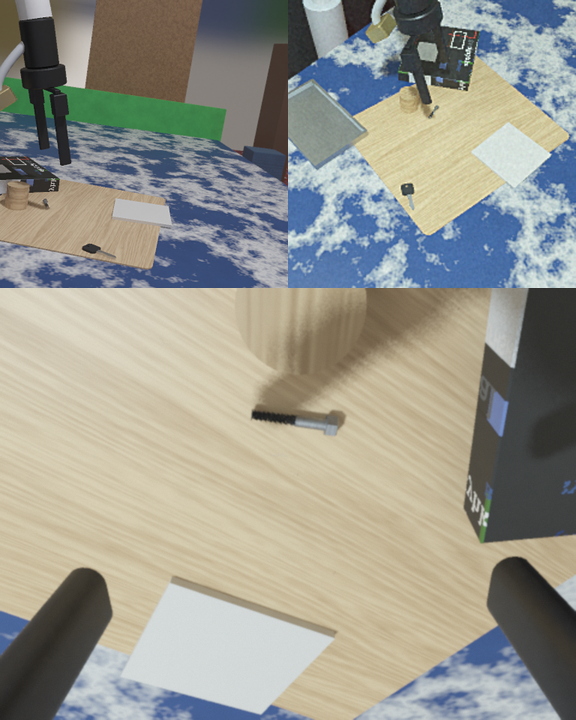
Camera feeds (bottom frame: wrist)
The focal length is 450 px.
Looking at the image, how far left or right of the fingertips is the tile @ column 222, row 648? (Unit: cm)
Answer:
4.3 to the left
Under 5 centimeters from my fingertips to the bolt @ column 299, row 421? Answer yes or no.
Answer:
No.
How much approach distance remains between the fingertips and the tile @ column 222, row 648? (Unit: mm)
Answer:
120
